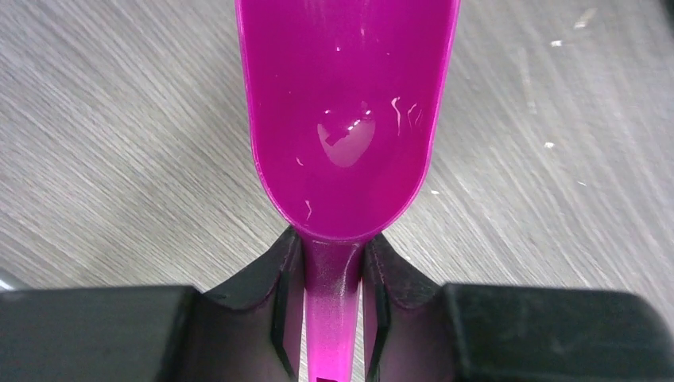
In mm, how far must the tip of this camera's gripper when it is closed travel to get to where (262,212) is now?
65

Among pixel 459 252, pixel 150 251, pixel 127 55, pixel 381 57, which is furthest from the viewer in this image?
pixel 459 252

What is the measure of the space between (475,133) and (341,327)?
0.133 metres

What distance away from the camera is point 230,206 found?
196mm

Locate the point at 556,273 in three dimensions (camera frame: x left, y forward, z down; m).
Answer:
(-0.151, 0.234, 0.055)

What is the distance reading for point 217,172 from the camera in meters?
0.189

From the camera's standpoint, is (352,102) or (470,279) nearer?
(352,102)

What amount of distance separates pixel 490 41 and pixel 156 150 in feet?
0.611

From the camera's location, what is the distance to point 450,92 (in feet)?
0.615

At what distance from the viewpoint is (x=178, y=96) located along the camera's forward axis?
17.5cm

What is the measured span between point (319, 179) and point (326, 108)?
2.2 centimetres

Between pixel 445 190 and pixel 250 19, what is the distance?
15.1 cm

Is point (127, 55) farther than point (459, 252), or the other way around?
point (459, 252)

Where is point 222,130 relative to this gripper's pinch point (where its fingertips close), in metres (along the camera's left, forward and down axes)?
(0.059, 0.033, -0.051)

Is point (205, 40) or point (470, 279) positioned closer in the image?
point (205, 40)

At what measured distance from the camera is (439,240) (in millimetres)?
217

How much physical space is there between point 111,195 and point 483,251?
0.225 meters

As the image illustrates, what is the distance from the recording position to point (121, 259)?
200 mm

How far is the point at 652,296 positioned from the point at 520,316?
12.27 inches

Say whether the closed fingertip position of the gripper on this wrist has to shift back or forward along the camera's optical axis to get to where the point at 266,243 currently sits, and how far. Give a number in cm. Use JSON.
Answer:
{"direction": "forward", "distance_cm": 5.6}

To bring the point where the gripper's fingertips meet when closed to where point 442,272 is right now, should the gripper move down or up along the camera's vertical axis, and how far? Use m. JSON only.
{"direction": "down", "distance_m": 0.034}

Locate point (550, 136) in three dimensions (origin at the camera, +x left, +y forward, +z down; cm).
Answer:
(-12.6, 20.1, -3.4)

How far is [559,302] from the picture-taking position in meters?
0.033

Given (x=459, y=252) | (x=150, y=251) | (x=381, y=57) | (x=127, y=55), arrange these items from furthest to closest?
1. (x=459, y=252)
2. (x=150, y=251)
3. (x=127, y=55)
4. (x=381, y=57)

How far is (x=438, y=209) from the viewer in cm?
21.0

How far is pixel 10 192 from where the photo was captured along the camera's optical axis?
0.181 meters

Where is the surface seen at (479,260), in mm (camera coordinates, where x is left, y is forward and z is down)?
(-94, 224, 44)
